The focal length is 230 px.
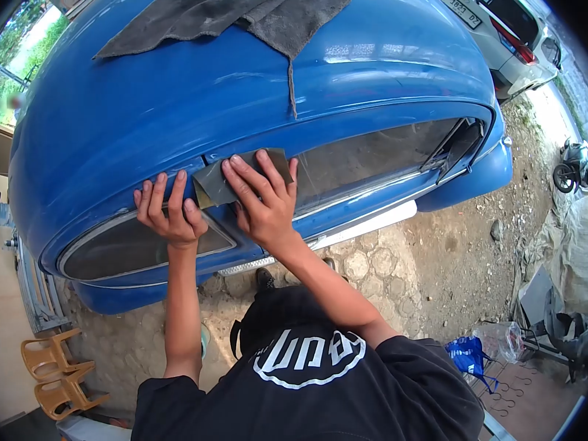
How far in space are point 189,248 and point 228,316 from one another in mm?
1249

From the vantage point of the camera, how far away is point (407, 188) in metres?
0.669

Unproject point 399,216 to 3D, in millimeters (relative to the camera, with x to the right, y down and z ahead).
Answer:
(666, -32, 1315)

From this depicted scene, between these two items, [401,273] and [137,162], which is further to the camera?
[401,273]

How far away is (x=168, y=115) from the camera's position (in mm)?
198

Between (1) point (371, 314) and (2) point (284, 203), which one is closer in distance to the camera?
(2) point (284, 203)

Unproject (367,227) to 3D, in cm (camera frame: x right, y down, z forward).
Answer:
(43.9, 3.7, 129.7)

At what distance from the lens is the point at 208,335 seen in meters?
1.349

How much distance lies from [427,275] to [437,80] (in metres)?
1.644

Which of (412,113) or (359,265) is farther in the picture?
(359,265)

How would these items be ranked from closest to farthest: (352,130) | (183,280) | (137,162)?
(137,162) < (352,130) < (183,280)

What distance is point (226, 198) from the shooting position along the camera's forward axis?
280mm

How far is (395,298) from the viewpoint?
143.8 centimetres

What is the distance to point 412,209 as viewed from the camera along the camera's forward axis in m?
1.314

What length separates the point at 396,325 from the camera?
141.1 centimetres

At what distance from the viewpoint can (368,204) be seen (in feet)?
2.137

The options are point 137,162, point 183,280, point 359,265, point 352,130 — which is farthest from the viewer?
point 359,265

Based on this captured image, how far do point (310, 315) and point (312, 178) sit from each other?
143.1cm

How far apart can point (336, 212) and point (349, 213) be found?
4.8 centimetres

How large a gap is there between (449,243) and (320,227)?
4.942 ft

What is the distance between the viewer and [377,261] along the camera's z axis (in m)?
1.470

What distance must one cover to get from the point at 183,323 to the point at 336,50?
18.00 inches

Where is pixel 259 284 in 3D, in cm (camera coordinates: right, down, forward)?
(-21.9, 41.3, 140.5)
